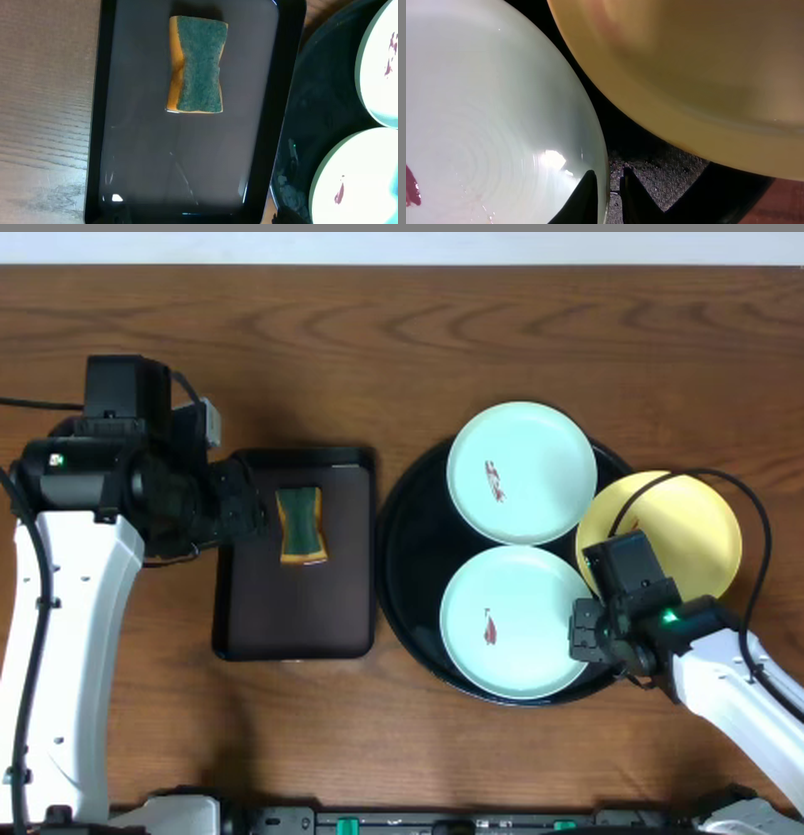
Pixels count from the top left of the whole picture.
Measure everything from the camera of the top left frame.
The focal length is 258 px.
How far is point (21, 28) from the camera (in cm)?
22.9
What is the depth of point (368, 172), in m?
0.362
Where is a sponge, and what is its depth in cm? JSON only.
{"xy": [197, 65], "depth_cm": 24.8}
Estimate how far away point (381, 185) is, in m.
0.374
